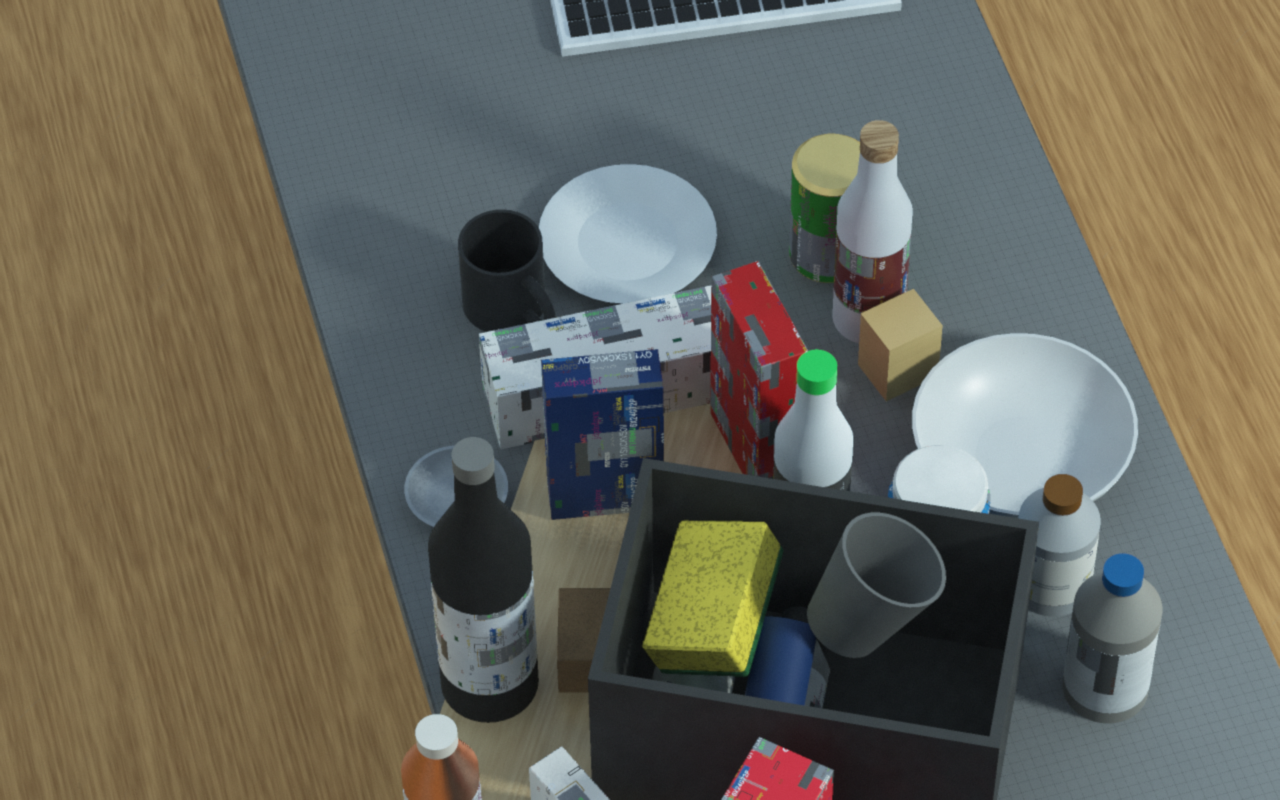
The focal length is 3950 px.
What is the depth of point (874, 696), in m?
3.037
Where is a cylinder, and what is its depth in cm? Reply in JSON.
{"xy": [782, 661], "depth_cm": 292.0}
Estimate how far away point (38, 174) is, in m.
4.255
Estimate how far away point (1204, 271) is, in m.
4.160
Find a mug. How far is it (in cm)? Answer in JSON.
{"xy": [502, 271], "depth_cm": 329.0}
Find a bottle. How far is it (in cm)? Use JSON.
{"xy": [1061, 543], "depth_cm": 301.2}
